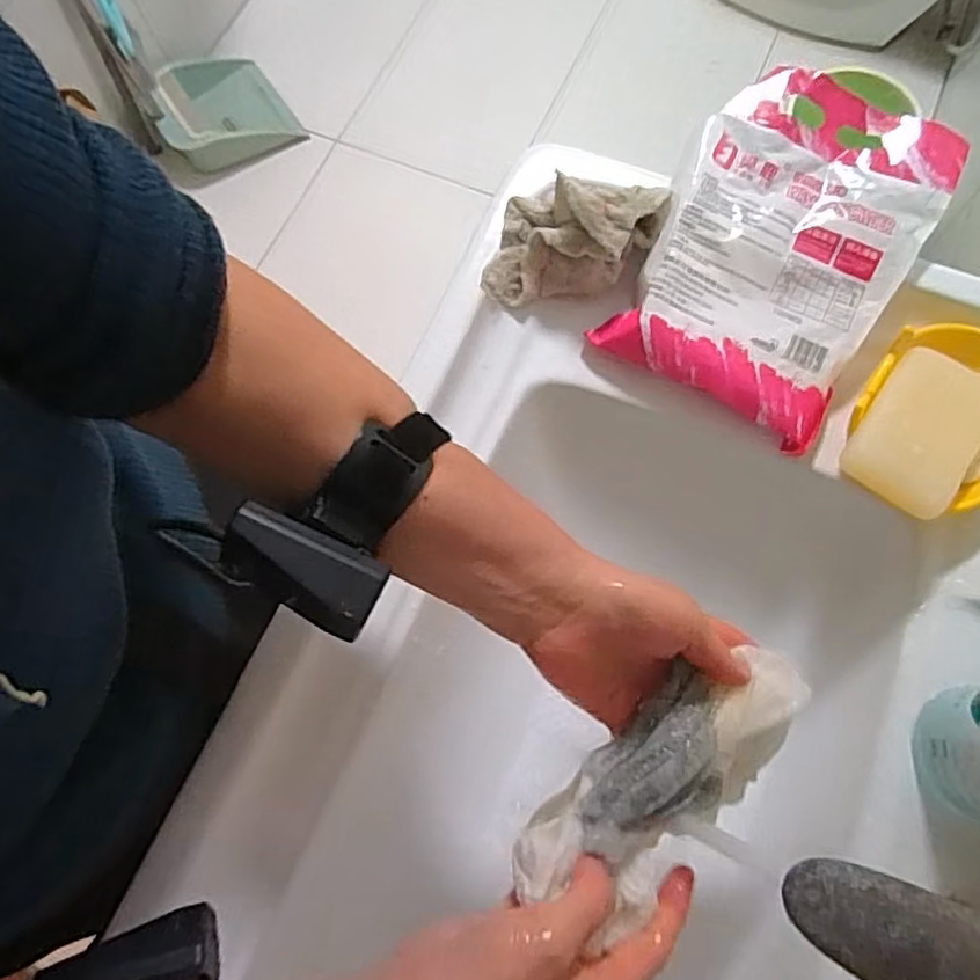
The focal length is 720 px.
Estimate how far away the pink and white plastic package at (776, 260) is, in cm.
49.5
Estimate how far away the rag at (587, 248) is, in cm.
49.7
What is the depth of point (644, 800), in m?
0.356
